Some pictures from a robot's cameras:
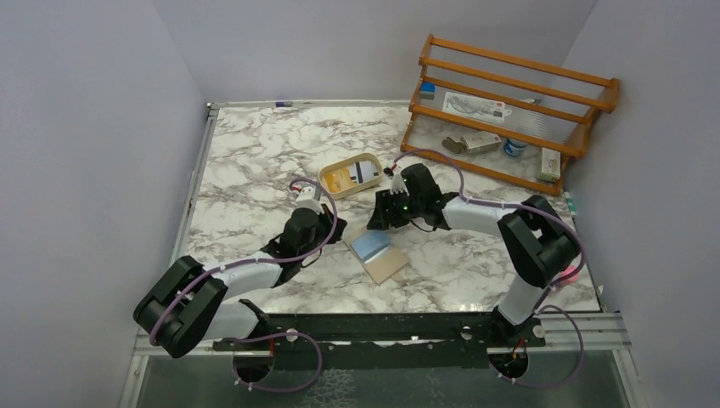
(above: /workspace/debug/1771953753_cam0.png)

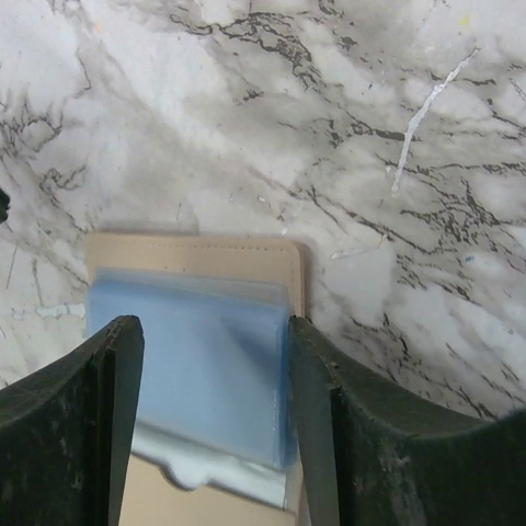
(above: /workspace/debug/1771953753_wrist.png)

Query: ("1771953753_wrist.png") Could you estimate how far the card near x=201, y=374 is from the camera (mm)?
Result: 177 mm.
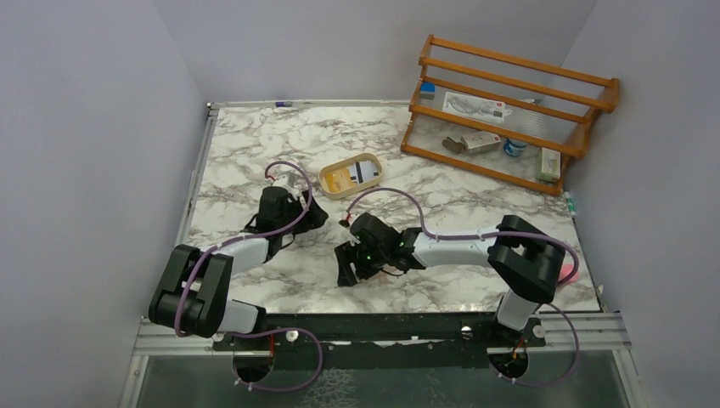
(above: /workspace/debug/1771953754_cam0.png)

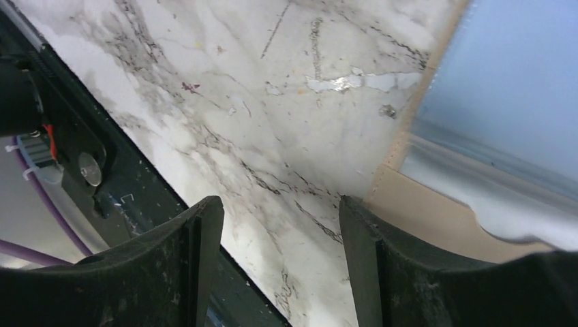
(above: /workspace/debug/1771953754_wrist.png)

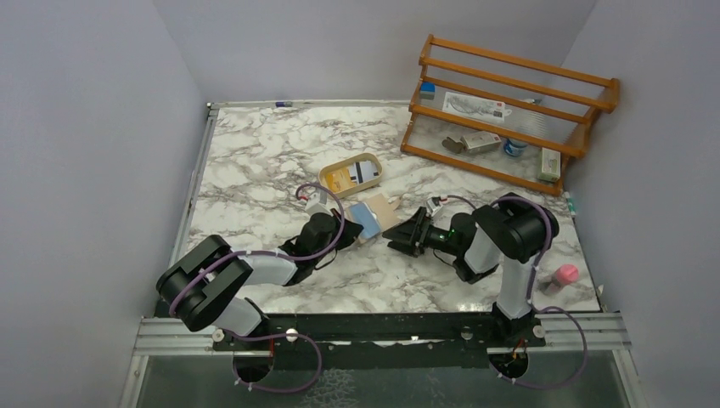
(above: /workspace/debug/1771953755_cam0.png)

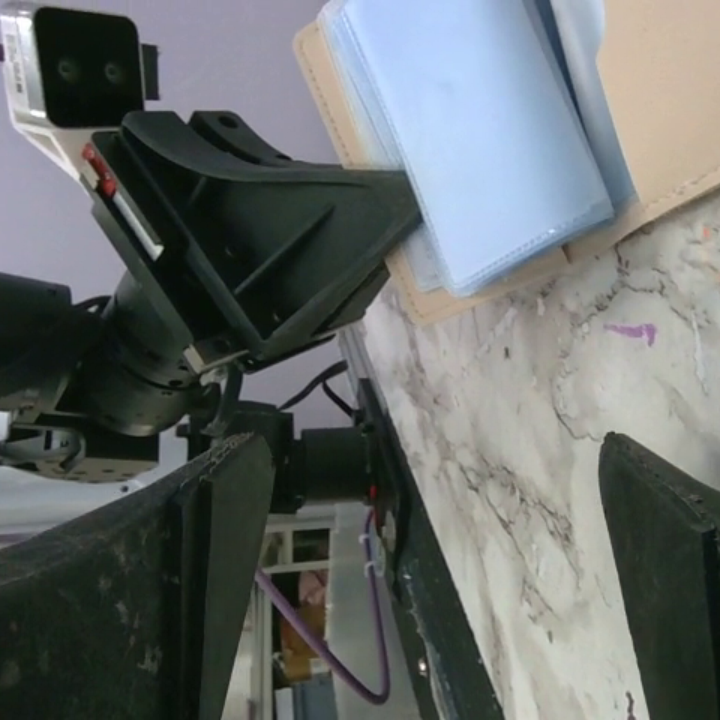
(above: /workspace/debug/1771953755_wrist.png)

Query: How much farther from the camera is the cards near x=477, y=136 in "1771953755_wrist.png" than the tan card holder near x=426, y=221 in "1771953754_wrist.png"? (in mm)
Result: 38 mm.
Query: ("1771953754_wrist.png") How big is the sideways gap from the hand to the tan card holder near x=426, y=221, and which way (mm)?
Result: Right by 67 mm.
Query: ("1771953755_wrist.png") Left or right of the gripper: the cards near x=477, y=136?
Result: Right.
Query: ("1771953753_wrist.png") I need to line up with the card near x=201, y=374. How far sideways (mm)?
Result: Left by 5 mm.
